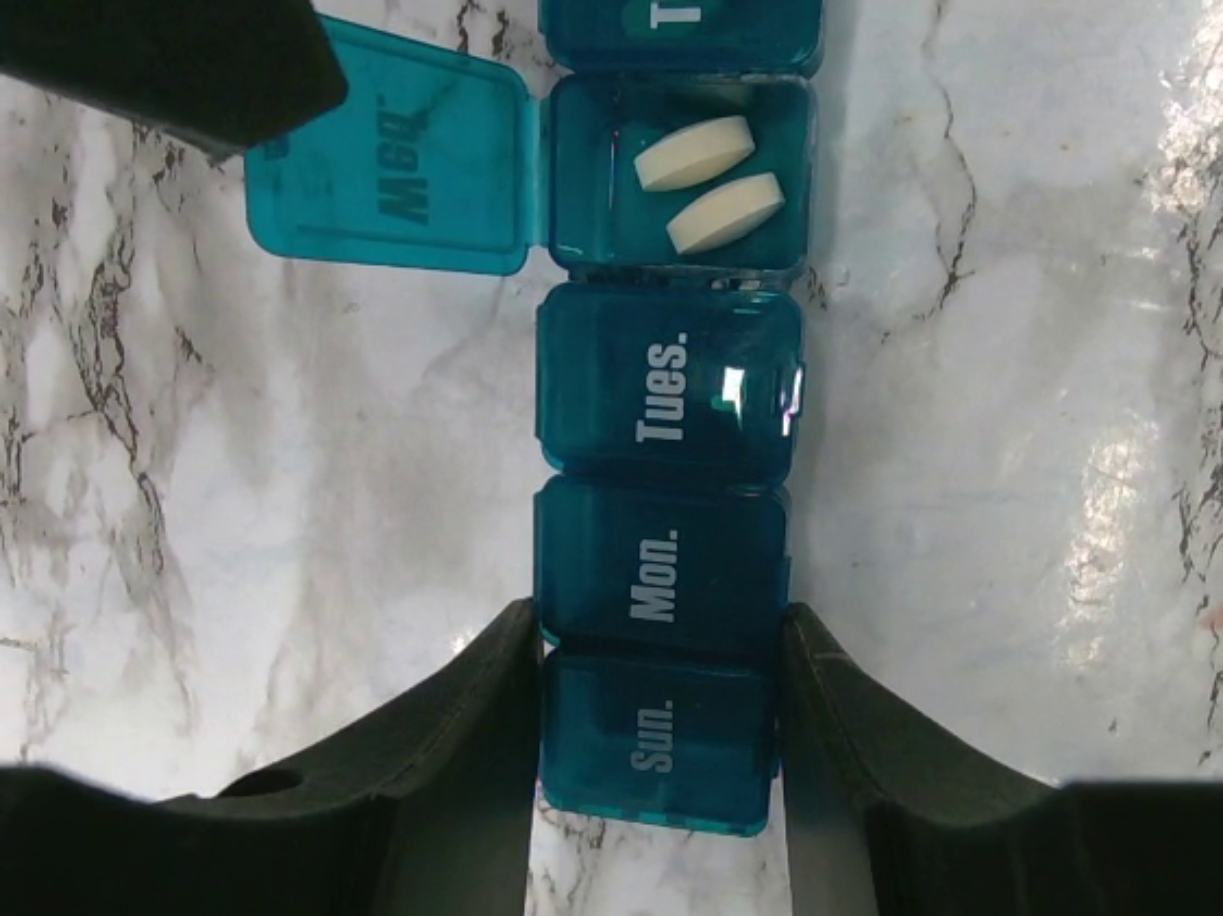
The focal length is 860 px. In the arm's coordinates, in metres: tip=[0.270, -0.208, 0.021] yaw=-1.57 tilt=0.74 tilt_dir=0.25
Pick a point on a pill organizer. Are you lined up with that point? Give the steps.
Pill organizer: pixel (442, 170)
Where the gripper would land, going straight down: (665, 626)
Offset right in the image ≈ -0.023 m
Offset up in the image ≈ 0.070 m
Image right, in the arm's axes = (cos(yaw), sin(yaw)) = (cos(-1.57), sin(-1.57)) = (0.001, -1.000)
Image up, in the arm's axes = (-sin(yaw), cos(yaw)) = (1.000, 0.001)
Move = offset right × image right + offset up × image up = -0.023 × (0.001, -1.000) + 0.070 × (1.000, 0.001) = (0.070, 0.023) m
Goal = tip + move = (0.270, -0.208) + (0.070, 0.023) = (0.340, -0.185) m
Distance to move = √(0.070² + 0.023²) = 0.074 m
Lined up (within 0.02 m)? 0.074 ≥ 0.02, so no
